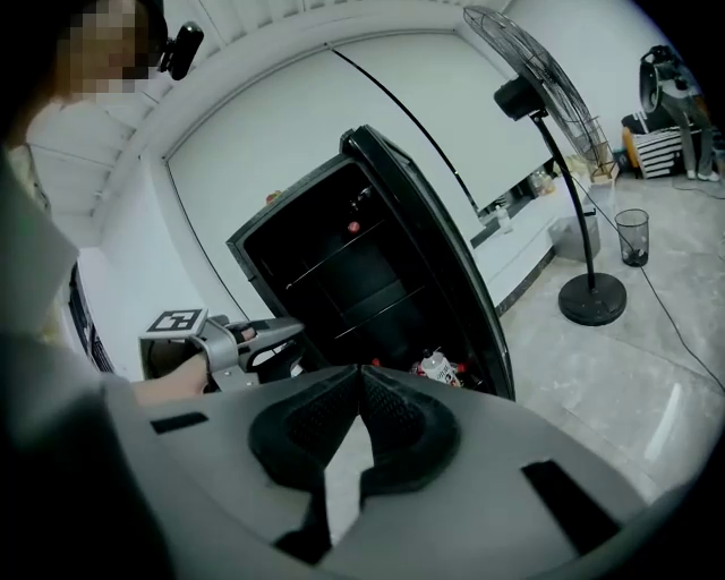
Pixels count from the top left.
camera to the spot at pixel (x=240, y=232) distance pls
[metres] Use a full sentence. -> The spot at pixel (x=240, y=232) is at a depth of 0.328 metres.
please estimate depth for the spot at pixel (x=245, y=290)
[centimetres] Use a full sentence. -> Seen from the camera, the spot at pixel (x=245, y=290) lies at a depth of 99.3 centimetres.
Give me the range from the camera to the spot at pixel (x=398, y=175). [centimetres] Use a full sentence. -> Along the camera's viewing axis, the spot at pixel (x=398, y=175) is 28.3 centimetres out.
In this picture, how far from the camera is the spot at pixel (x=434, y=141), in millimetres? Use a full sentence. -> The spot at pixel (x=434, y=141) appears at a camera distance of 916 millimetres.
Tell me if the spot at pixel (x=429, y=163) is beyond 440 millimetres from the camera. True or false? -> True.
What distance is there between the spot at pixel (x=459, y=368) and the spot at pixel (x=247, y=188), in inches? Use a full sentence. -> Going straight from the spot at pixel (x=459, y=368) to the spot at pixel (x=247, y=188) covers 58.0 inches.
